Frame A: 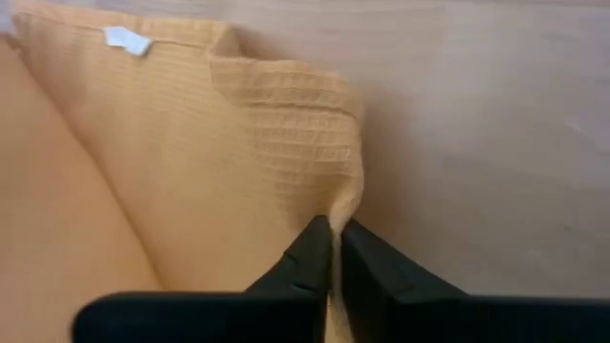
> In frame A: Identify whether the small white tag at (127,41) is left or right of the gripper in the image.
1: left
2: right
1
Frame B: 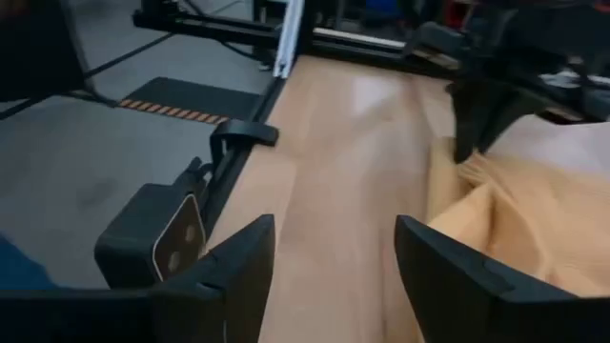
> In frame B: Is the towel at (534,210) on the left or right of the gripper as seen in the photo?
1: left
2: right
2
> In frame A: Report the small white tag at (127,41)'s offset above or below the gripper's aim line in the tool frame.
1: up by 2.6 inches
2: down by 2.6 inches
1
